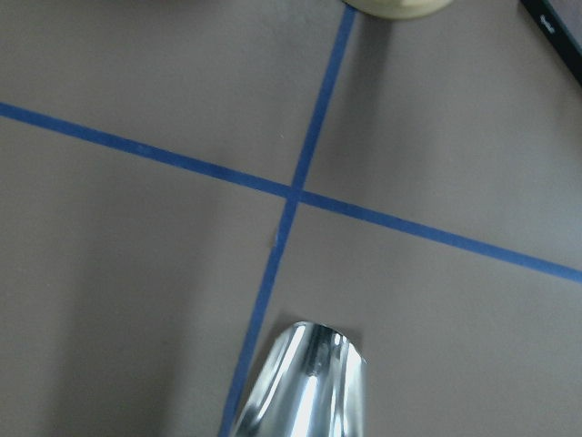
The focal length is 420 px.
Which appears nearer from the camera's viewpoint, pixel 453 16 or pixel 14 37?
pixel 14 37

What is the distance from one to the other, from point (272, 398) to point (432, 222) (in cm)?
18.5

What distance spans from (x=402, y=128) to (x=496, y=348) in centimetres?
19.6

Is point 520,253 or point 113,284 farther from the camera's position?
point 520,253

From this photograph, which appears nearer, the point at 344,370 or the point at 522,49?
the point at 344,370

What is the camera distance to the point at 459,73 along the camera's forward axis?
0.342 metres

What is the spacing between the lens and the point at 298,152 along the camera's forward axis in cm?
33.1

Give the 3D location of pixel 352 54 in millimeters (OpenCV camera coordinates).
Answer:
(48, -129, 334)

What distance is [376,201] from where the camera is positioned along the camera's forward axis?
336mm

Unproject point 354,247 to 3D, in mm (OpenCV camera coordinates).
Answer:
(49, 24, 335)

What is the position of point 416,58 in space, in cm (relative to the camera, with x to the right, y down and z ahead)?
(10.1, -12.8, 33.9)

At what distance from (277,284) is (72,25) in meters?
0.250

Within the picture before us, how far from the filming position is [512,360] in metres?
0.348

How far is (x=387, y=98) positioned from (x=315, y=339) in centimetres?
19.8

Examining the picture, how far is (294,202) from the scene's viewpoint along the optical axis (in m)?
0.331

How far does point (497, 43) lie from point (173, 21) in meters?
0.261

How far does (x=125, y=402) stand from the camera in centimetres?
31.9

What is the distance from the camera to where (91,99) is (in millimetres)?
316

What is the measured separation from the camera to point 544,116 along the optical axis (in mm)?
349

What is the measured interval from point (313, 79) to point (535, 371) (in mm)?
302

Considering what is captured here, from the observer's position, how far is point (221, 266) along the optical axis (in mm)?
326
